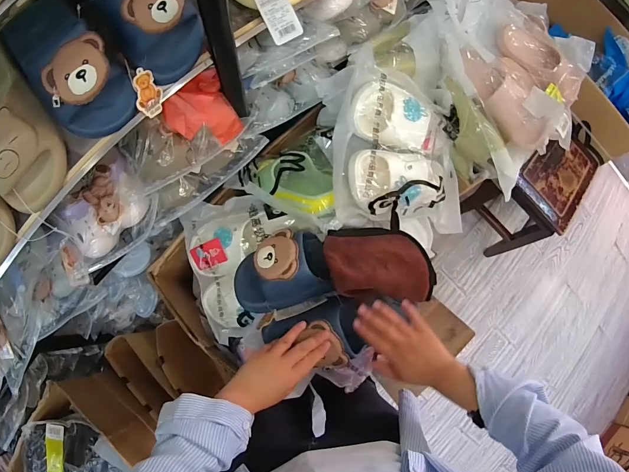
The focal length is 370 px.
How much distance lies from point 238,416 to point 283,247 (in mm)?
248

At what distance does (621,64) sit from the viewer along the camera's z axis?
990mm

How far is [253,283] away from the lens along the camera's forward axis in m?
0.56

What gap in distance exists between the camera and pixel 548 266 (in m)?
1.41

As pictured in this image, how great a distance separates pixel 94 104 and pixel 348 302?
44.1cm

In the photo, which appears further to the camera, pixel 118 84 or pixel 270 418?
pixel 270 418

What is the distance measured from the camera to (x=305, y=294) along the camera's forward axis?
537 millimetres

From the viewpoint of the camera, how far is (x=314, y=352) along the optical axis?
0.48 metres

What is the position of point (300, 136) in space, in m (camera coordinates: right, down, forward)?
(-0.030, -0.208, 0.746)

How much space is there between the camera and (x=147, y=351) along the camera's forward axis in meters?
0.92

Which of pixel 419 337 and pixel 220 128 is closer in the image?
pixel 419 337

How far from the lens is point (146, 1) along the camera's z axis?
0.31m

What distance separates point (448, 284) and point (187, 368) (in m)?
0.99

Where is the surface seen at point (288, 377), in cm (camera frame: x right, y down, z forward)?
(-3.8, 19.1, 46.6)

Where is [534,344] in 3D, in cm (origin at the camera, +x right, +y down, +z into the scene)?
(95.7, 48.8, 134.2)

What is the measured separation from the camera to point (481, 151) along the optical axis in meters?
0.65

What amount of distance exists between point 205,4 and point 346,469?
1.818 feet

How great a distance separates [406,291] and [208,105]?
0.41 meters

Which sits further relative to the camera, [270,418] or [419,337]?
[270,418]

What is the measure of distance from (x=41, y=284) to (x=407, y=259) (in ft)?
2.12

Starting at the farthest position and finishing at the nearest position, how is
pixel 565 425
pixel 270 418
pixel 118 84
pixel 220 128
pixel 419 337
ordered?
pixel 270 418 > pixel 220 128 > pixel 419 337 > pixel 118 84 > pixel 565 425

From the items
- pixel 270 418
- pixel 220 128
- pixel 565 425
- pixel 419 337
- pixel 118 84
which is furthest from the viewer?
pixel 270 418

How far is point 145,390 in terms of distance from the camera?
88.7cm
